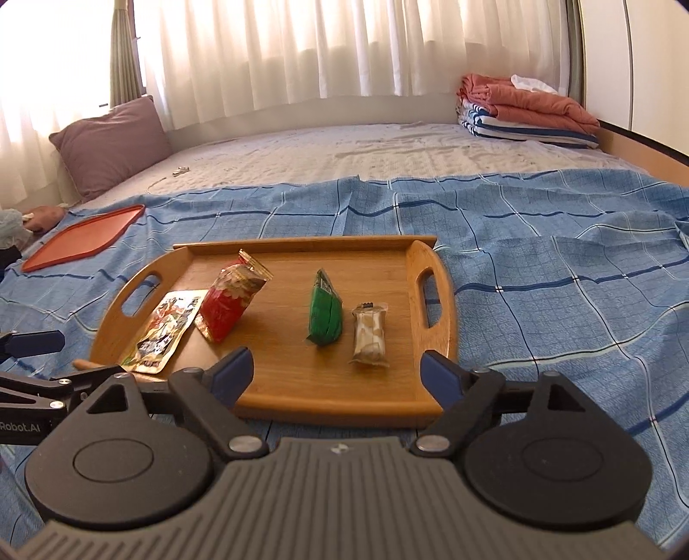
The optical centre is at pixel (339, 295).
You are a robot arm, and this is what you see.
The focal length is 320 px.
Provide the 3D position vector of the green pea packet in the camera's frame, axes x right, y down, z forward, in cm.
(-1.2, 2.6, 27.8)
